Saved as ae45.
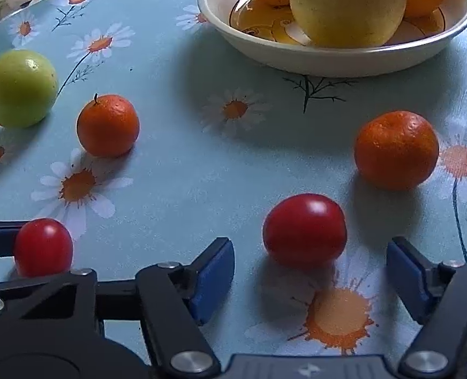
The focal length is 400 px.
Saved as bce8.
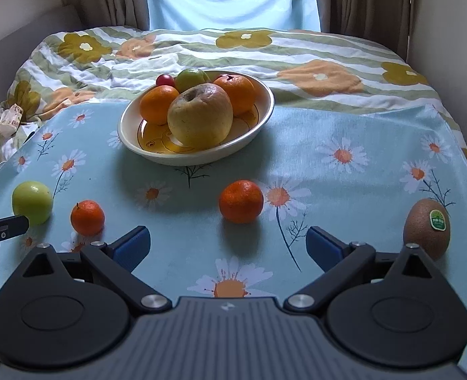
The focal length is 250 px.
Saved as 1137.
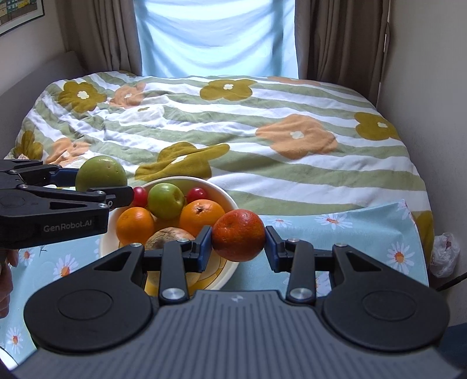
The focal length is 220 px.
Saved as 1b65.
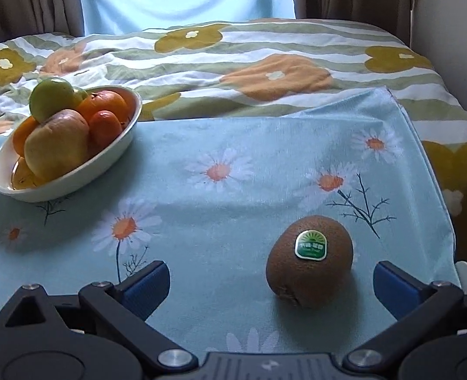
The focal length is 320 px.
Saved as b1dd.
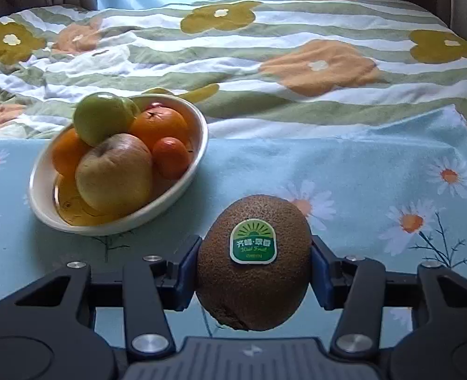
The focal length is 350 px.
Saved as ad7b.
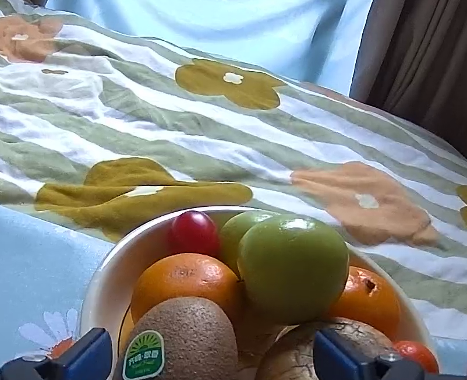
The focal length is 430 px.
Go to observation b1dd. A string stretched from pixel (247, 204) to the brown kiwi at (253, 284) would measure three centimetres.
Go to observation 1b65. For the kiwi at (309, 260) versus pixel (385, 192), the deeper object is pixel (385, 192).
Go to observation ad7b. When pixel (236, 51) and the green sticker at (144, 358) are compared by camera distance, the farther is pixel (236, 51).
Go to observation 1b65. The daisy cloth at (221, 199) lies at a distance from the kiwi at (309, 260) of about eleven centimetres.
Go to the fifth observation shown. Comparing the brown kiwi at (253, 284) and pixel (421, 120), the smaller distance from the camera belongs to the brown kiwi at (253, 284).
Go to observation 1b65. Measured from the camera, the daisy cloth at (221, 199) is twenty-seven centimetres away.
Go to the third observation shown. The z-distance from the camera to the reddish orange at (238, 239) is twelve centimetres.
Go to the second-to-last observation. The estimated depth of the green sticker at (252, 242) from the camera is twelve centimetres.
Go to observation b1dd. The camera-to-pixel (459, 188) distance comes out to twenty-eight centimetres.
